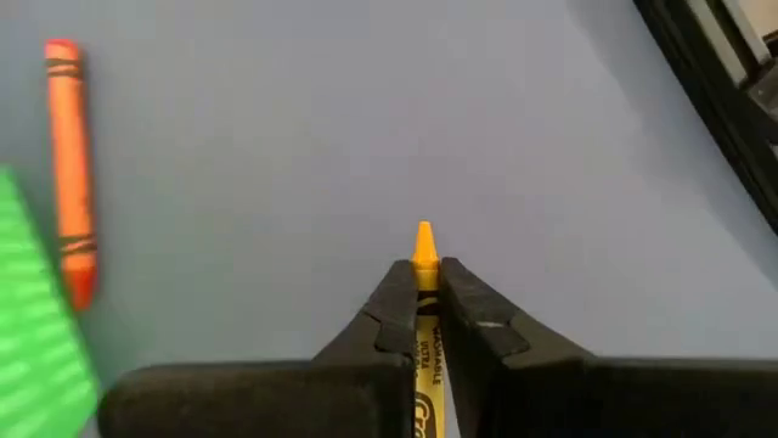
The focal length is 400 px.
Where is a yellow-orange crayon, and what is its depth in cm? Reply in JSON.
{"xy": [423, 248], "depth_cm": 10.3}
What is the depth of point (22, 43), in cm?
14.1
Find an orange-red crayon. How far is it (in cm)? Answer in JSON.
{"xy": [71, 158], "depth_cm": 13.7}
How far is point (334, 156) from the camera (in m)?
0.150
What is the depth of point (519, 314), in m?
0.075
